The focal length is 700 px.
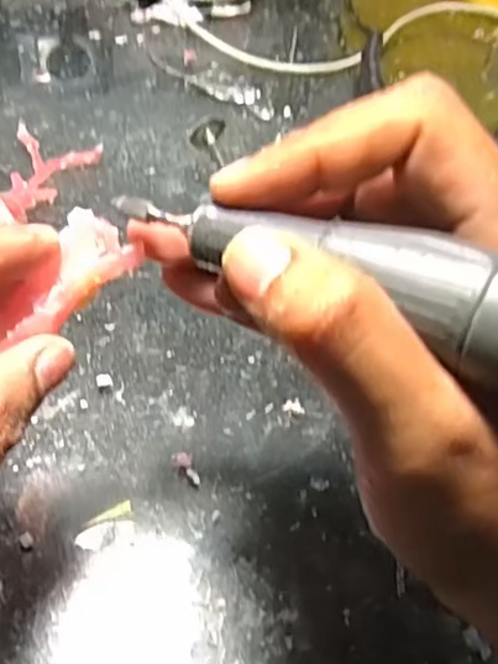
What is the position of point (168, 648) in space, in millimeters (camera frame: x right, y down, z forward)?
(-27, 108, 226)

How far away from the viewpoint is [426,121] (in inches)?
6.29

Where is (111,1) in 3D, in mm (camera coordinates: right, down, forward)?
(-93, -216, 489)

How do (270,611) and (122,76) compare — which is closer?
(270,611)

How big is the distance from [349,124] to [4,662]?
0.625 feet

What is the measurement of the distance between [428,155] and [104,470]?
0.550 ft

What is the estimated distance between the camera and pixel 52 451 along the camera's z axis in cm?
26.7

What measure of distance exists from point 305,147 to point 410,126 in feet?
0.073

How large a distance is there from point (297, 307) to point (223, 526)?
0.141 meters

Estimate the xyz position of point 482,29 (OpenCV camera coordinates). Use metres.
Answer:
(0.152, -0.197, 0.514)

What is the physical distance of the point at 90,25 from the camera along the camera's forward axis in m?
0.471

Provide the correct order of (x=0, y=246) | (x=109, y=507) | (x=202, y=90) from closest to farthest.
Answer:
(x=0, y=246) → (x=109, y=507) → (x=202, y=90)

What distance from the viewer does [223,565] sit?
0.247 meters

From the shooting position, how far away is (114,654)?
0.222 meters

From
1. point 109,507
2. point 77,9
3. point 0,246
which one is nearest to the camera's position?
point 0,246

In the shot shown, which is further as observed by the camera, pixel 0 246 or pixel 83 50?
pixel 83 50

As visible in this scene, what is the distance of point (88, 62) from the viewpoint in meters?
0.446

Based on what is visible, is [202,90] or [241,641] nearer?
[241,641]

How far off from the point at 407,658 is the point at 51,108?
1.118ft

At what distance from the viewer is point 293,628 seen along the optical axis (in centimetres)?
23.6

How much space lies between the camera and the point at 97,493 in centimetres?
25.8

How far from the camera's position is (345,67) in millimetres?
466

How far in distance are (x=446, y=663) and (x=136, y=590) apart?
109mm
